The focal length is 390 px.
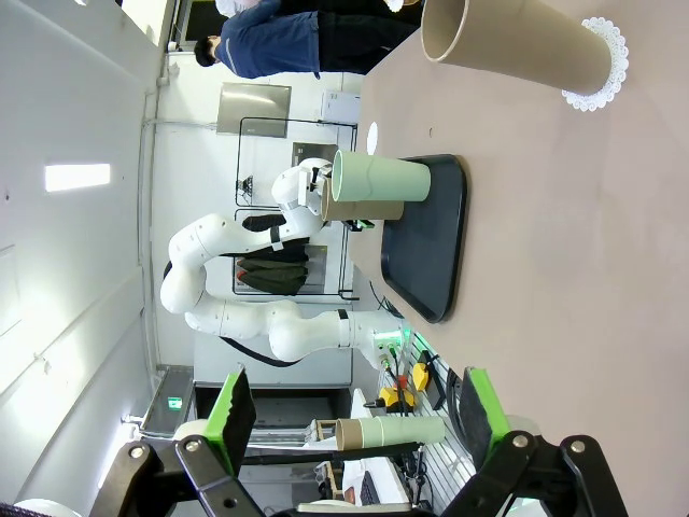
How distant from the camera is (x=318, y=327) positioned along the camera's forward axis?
106.8 centimetres

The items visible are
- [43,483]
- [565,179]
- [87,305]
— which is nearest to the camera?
[565,179]

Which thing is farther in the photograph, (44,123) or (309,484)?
(309,484)

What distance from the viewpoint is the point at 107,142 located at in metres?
2.579

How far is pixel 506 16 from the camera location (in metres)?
0.217

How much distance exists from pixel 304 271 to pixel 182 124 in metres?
2.119

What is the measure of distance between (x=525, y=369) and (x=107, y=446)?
11.322 feet

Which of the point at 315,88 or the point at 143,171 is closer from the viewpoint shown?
the point at 143,171

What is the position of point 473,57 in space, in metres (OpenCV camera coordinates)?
(0.093, -0.155, 0.250)

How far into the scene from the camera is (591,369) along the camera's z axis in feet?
0.953

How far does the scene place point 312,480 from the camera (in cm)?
342.2

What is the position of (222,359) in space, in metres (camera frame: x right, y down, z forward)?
(-1.457, 1.072, 4.345)

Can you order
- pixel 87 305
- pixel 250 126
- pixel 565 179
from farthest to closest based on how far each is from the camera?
1. pixel 250 126
2. pixel 87 305
3. pixel 565 179

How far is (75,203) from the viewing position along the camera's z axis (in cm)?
222.7

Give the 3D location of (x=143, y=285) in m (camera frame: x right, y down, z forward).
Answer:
(-2.056, 0.186, 3.599)

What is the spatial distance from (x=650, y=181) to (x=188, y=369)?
4781 millimetres

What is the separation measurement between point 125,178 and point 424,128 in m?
3.207

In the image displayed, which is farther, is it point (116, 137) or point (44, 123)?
point (116, 137)

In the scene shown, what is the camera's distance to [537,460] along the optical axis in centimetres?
8.3

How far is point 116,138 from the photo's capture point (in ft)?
9.006

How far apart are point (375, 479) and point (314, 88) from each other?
3.752 m

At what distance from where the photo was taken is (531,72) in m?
0.261

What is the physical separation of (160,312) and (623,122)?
4.495m
